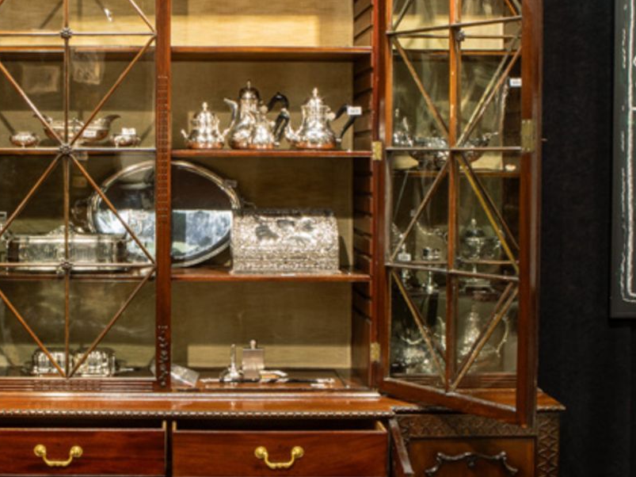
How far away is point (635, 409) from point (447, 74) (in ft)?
4.78

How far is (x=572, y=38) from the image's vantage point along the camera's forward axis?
13.1ft

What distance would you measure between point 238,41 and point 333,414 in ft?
4.41

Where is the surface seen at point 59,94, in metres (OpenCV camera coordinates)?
(-0.82, -0.46, 3.50)

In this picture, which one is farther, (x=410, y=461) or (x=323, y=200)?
(x=323, y=200)

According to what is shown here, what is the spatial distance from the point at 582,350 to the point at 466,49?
122 centimetres

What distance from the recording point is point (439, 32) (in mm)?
3362

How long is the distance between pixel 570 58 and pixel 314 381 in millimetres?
1435

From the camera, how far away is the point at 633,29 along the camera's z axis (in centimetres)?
396

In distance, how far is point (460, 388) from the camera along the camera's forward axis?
130 inches

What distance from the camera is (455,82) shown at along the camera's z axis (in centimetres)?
334

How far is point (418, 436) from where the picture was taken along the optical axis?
336 cm

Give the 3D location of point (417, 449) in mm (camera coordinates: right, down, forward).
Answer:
(292, 632, 3360)

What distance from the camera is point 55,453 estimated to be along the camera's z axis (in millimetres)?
3137

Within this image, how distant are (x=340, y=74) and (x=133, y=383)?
4.16 feet

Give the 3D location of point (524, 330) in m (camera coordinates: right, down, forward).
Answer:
(0.56, 0.25, 3.12)

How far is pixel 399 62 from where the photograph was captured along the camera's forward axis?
3456mm

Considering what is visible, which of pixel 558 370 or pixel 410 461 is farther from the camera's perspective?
pixel 558 370

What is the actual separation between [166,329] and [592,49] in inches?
69.6

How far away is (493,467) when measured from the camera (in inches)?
133
